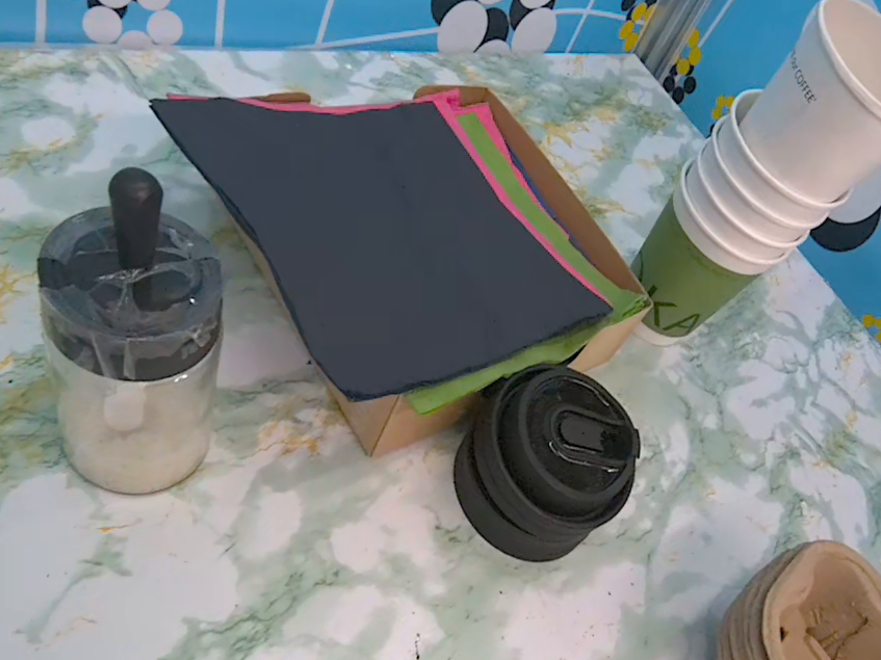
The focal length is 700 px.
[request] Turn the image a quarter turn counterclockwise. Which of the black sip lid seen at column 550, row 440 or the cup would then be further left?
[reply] the cup
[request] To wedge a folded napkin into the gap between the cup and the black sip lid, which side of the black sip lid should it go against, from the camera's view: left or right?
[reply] right
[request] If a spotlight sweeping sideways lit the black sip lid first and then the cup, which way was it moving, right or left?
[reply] right
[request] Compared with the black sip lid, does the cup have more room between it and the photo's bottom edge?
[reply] yes
